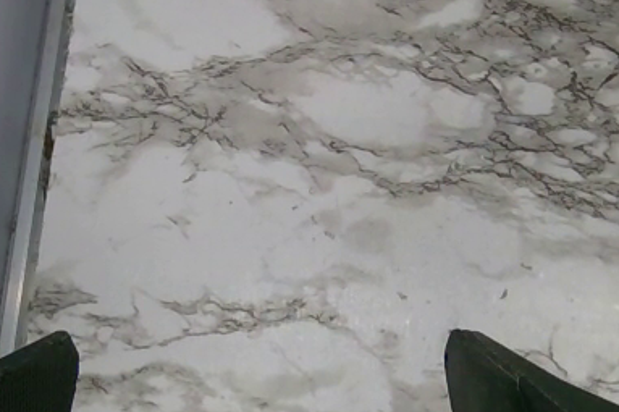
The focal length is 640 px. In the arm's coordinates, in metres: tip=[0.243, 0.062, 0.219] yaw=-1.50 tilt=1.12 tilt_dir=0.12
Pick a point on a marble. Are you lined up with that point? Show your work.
Marble: at (380, 112)
Going straight down, the gripper lands at: (318, 388)
Offset right in the picture ≈ 0.040 m
Offset up in the picture ≈ 0.161 m
Picture right, in the arm's axes = (cos(yaw), sin(yaw)) = (cos(-1.50), sin(-1.50)) = (0.071, -0.997)
Picture up, in the arm's axes = (-sin(yaw), cos(yaw)) = (0.997, 0.071)
Move = offset right × picture right + offset up × picture up = 0.040 × (0.071, -0.997) + 0.161 × (0.997, 0.071) = (0.163, -0.028) m
New position = tip + move = (0.243, 0.062) + (0.163, -0.028) = (0.406, 0.034) m
Length of the move = √(0.163² + (-0.028)²) = 0.165 m
Lined up (within 0.02 m)? 0.165 ≥ 0.02, so no
